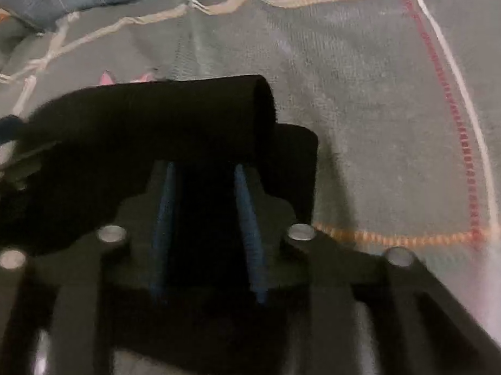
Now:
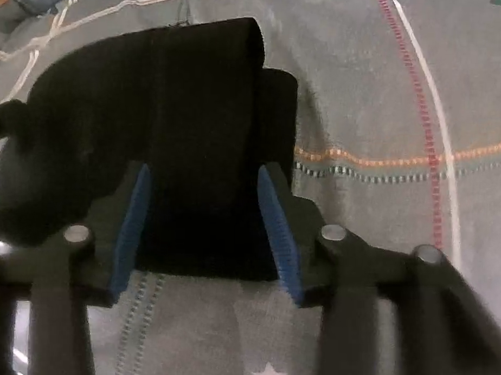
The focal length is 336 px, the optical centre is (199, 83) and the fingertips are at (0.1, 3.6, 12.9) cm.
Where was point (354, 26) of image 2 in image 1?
[384, 54]
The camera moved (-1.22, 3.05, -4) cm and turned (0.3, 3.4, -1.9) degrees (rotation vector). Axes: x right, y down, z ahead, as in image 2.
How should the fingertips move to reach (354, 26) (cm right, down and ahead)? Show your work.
Match in image 1: (384, 54)
Lens distortion: too large to triangulate
Estimated depth ≈ 23.5 cm
Right of the camera ≈ 11.8 cm
Down from the camera ≈ -4.4 cm
From the fingertips = (right, down, depth) - fingertips = (11.8, -4.4, 23.5) - (0.1, 3.6, 12.9) = (11.7, -8.0, 10.6) cm
Between the fingers? no
